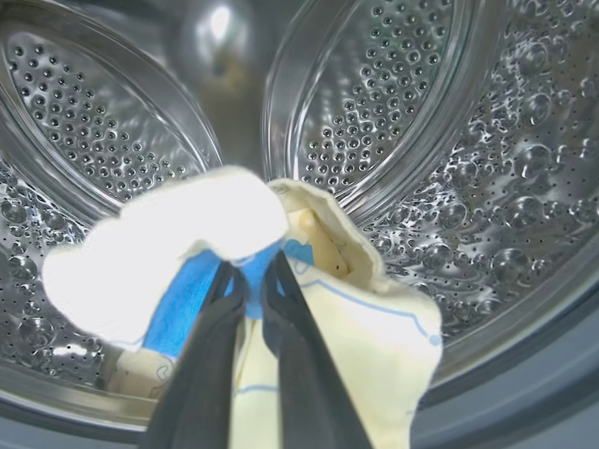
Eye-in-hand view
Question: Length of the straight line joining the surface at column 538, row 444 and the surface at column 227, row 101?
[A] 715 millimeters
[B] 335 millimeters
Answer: B

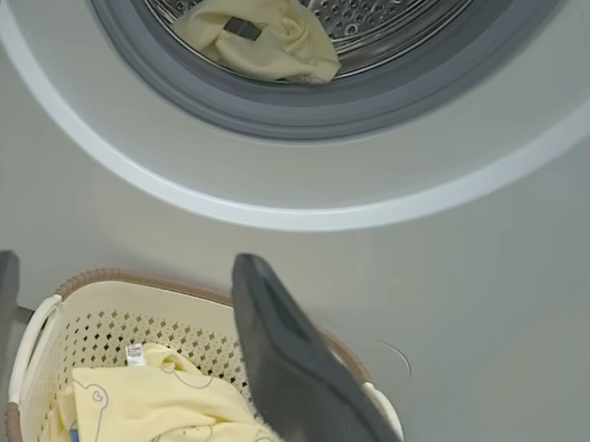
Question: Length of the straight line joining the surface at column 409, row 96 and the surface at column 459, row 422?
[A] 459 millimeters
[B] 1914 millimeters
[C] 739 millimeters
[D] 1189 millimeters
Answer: A

